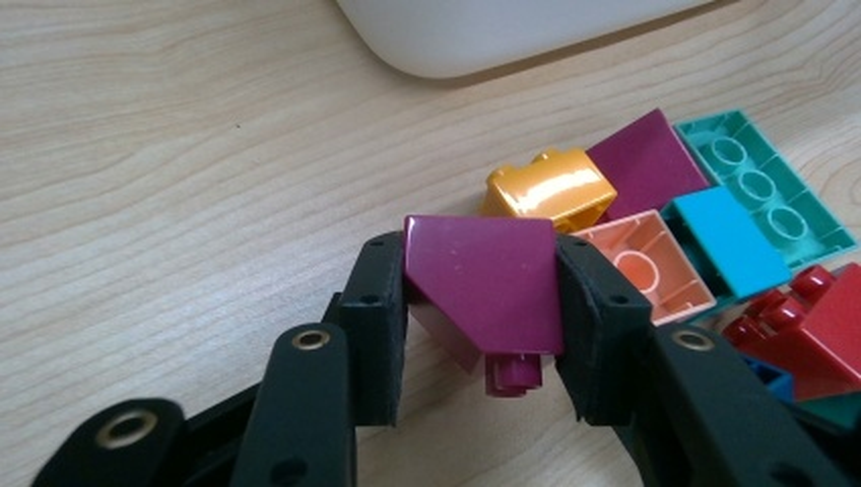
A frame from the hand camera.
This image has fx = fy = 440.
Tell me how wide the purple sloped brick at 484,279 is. 3.1 cm
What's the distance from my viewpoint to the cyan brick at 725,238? 11.9 cm
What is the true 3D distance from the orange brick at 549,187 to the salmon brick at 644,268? 3.7 cm
